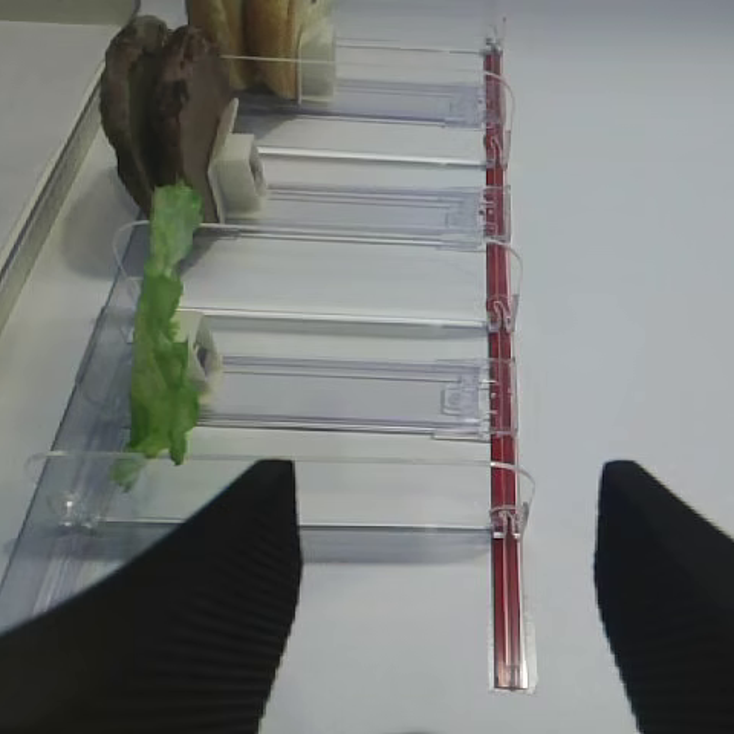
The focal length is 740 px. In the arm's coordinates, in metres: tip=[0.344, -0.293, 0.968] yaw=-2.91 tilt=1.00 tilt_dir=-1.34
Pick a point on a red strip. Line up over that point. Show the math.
Red strip: at (496, 306)
Going straight down, the gripper lands at: (442, 701)
Error right in the picture ≈ 0.025 m
Error up in the picture ≈ 0.178 m
Picture right, in the arm's axes = (cos(yaw), sin(yaw)) = (cos(-2.91), sin(-2.91)) = (-0.973, -0.230)
Picture up, in the arm's axes = (-sin(yaw), cos(yaw)) = (0.230, -0.973)
Move = error right × picture right + error up × picture up = 0.025 × (-0.973, -0.230) + 0.178 × (0.230, -0.973) = (0.017, -0.179) m
New position = tip + move = (0.344, -0.293) + (0.017, -0.179) = (0.361, -0.472) m
Length of the move = √(0.017² + (-0.179)²) = 0.180 m
Lined up to begin with (within 0.02 m)? 0.180 ≥ 0.02, so no
